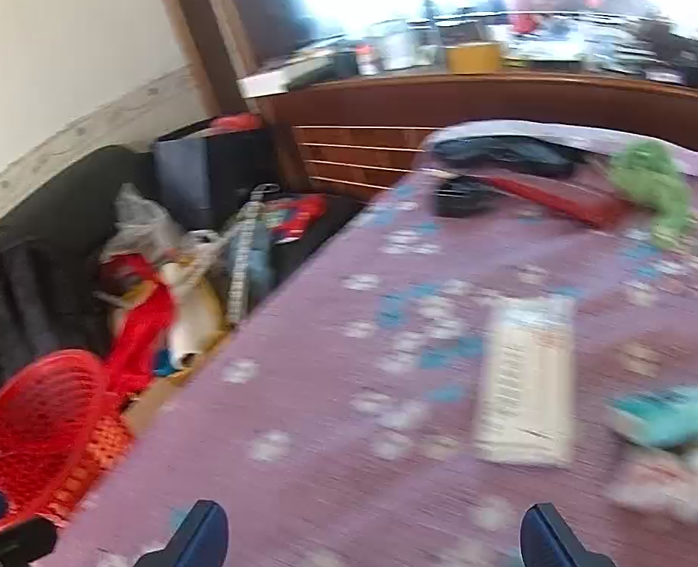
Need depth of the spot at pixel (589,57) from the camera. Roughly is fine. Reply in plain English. About 66 centimetres.
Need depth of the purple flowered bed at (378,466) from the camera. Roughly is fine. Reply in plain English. About 26 centimetres.
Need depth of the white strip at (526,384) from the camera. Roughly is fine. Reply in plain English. About 27 centimetres.
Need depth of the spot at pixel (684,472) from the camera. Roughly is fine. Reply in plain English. About 17 centimetres.
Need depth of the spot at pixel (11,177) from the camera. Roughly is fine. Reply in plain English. About 114 centimetres.
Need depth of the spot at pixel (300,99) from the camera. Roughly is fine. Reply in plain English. About 111 centimetres.
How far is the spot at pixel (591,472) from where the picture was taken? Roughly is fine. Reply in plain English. I'd estimate 22 centimetres.
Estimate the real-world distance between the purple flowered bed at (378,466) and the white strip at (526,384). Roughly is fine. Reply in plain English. Approximately 11 centimetres.
